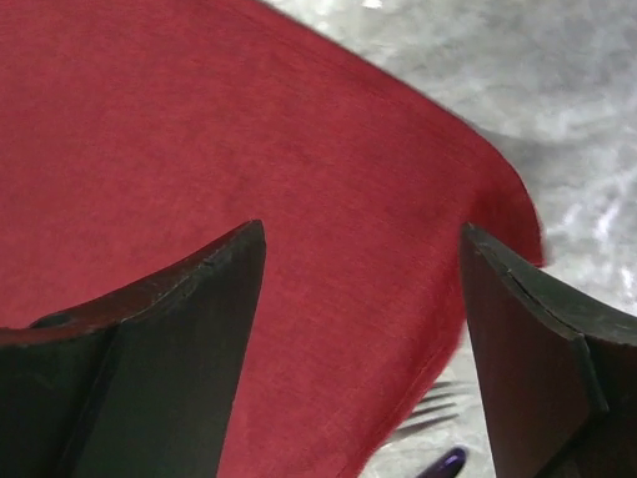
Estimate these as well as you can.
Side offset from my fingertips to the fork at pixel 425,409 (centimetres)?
Something like 3.3 cm right.

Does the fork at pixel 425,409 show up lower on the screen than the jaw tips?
Yes.

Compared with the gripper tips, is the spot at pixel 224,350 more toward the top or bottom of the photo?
The spot at pixel 224,350 is nearer the bottom of the photo than the gripper tips.

